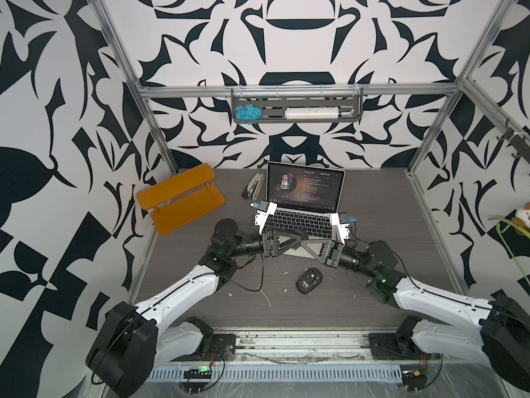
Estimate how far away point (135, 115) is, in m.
0.97
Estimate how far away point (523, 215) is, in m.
0.63
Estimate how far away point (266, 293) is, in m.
0.86
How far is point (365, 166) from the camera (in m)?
1.26
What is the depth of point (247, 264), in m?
0.68
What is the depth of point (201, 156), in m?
1.20
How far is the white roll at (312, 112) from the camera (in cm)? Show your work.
Opposite edges: (284, 112), (341, 112)
Real size ≈ 20.4 cm
Apparent size = 341 - 284 = 57 px
Focal length ≈ 250 px
Distance = focal length · real size / apparent size = 250 · 20.4 / 57 = 89.5 cm
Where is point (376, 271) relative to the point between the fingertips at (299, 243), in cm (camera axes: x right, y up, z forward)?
17.9, -5.2, -7.3
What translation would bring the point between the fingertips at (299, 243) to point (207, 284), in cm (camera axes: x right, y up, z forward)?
-21.5, -6.7, -11.8
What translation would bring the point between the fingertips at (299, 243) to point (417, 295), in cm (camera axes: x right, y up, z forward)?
24.8, -8.8, -12.6
